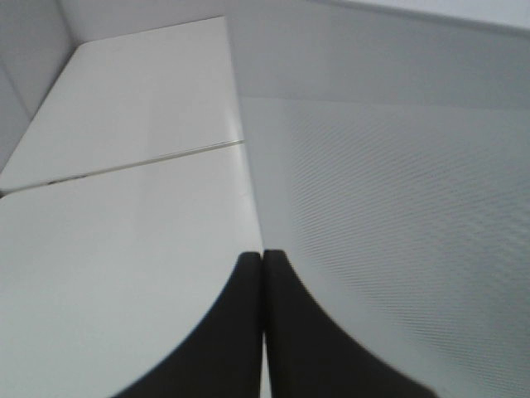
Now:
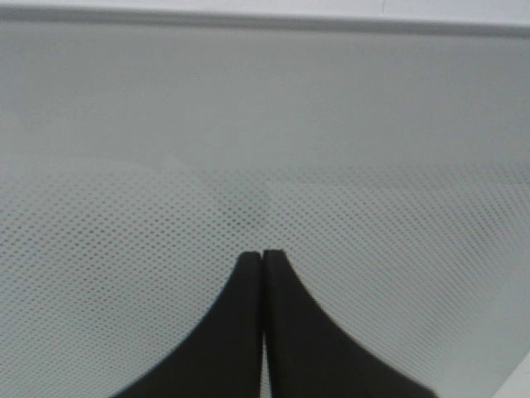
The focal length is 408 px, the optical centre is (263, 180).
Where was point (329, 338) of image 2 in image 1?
on the gripper
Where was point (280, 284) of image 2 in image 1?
on the gripper
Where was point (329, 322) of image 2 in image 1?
on the gripper
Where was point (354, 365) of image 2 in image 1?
on the gripper
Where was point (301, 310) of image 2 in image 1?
on the gripper
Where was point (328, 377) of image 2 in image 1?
on the gripper
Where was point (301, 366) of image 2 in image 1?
on the gripper
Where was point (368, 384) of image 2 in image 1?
on the gripper
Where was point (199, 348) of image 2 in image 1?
on the gripper
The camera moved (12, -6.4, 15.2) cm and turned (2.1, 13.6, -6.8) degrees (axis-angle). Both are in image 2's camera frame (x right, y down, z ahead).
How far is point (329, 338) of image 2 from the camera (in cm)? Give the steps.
Match in image 1: it moves with the camera, so can't triangulate
Depth ≈ 7.5 cm
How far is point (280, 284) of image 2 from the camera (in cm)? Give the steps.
Match in image 1: it moves with the camera, so can't triangulate
Depth ≈ 9.6 cm
